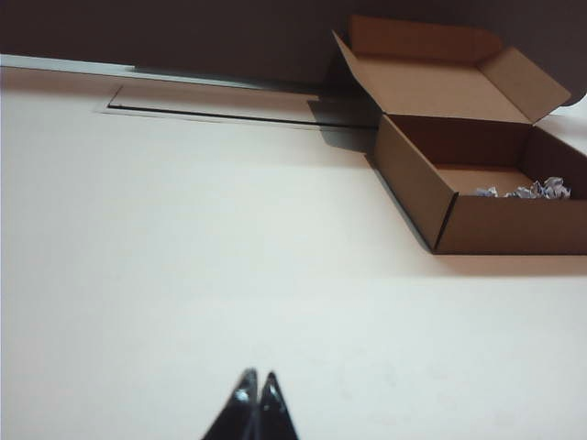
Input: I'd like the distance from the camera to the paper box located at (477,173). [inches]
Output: 20.5 inches
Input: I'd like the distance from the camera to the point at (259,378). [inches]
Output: 9.8 inches
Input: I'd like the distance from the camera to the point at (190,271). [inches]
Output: 12.4 inches
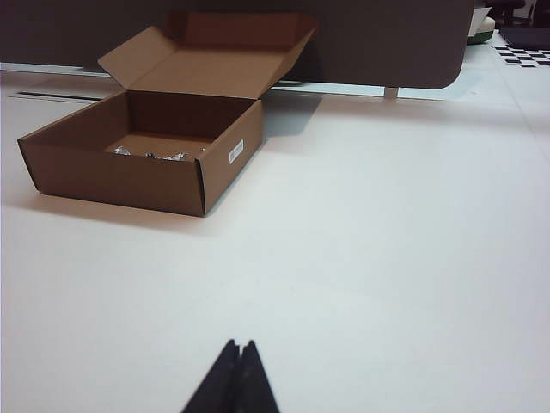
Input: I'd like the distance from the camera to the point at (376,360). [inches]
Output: 9.9 inches
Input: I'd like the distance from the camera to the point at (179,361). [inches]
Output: 10.0 inches
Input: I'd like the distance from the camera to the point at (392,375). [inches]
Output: 9.6 inches
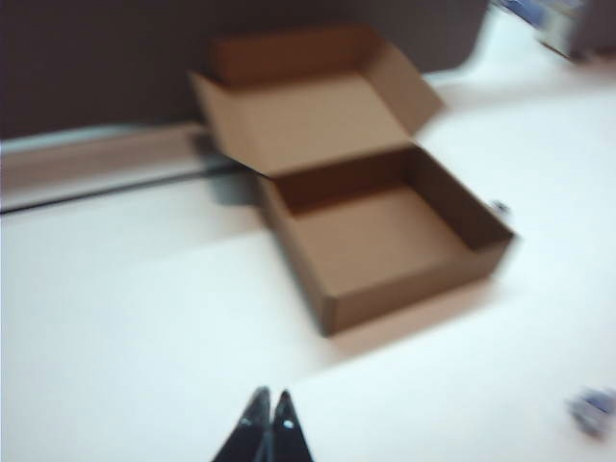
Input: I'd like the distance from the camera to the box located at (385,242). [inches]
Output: 19.8 inches
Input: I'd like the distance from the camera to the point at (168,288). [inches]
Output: 17.6 inches
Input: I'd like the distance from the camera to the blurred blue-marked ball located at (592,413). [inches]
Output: 14.4 inches
